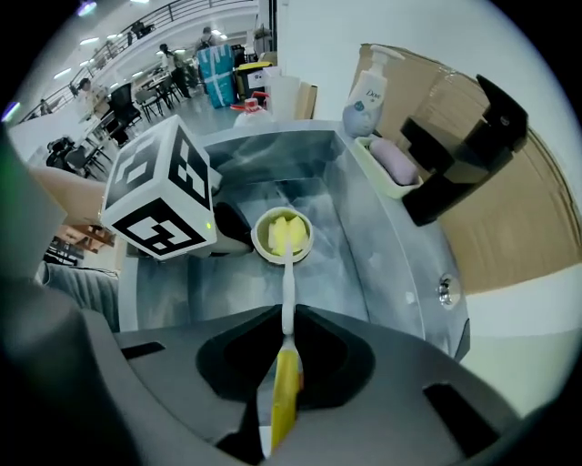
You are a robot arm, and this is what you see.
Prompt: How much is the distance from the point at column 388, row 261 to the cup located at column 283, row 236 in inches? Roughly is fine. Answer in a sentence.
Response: They're about 6 inches apart.

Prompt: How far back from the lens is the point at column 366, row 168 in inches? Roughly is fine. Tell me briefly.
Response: Depth: 7 inches.

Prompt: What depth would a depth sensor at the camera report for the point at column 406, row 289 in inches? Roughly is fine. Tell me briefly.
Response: Looks like 5 inches.

